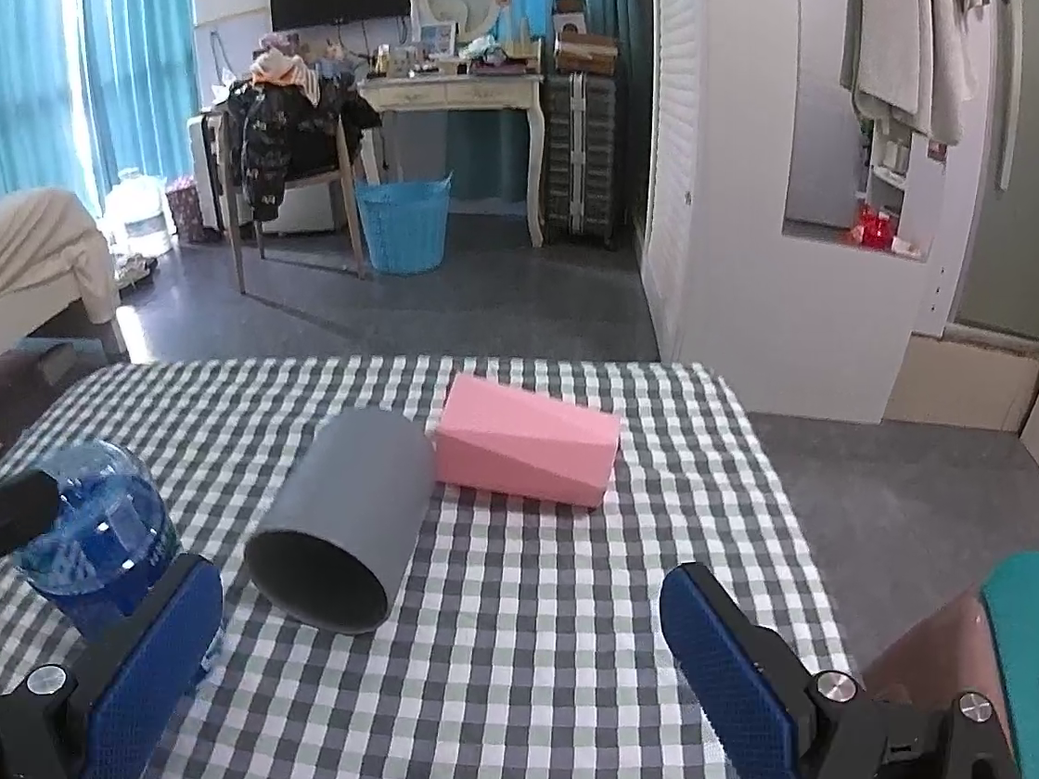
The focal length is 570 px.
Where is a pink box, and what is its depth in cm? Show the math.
Position in the image: (497, 438)
Endpoints: (438, 423), (612, 468)
Span in the image = sqrt((612 - 438)^2 + (468 - 423)^2) = 180 px
Physical span: about 9.6 cm
Depth = focal length * physical span / span in the image = 570 * 9.6 / 180 = 30.4 cm
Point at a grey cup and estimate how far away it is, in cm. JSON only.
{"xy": [363, 489], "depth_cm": 25.1}
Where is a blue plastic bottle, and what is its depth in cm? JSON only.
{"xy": [110, 542], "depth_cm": 17.6}
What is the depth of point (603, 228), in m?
2.179
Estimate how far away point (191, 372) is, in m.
0.473
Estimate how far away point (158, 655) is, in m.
0.079
